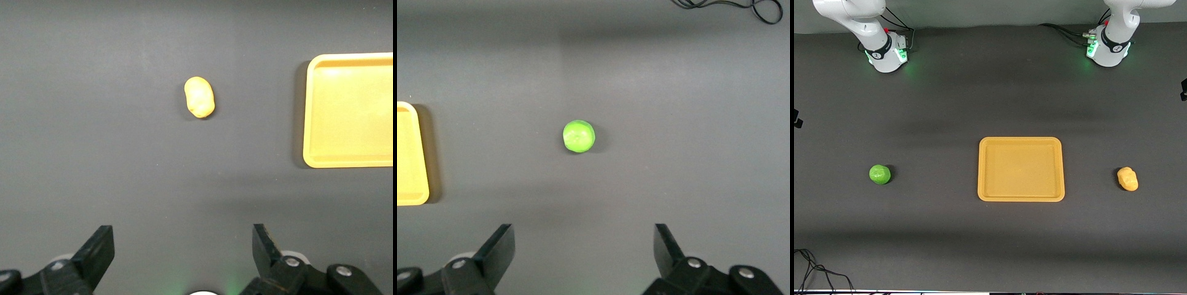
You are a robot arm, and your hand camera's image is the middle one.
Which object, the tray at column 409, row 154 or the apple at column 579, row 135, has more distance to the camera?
tray
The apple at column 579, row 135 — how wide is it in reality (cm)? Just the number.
8
